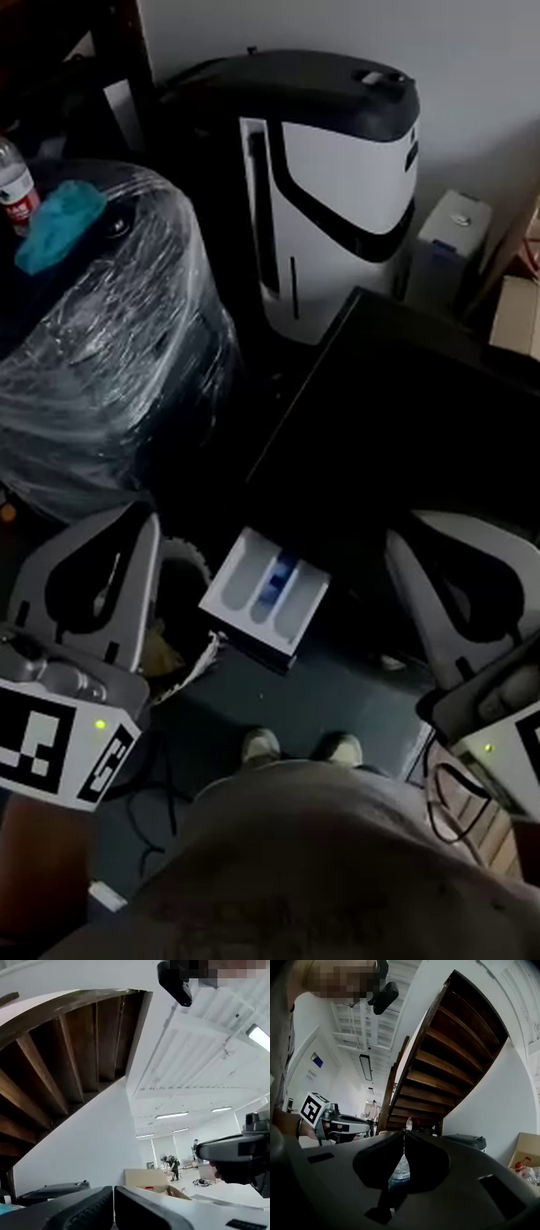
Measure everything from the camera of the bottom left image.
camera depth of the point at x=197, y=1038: 177.4cm
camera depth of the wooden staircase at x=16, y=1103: 69.5cm
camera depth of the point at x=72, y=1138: 138.8cm
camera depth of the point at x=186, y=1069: 244.4cm
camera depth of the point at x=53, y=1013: 57.2cm
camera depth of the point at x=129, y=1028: 136.8cm
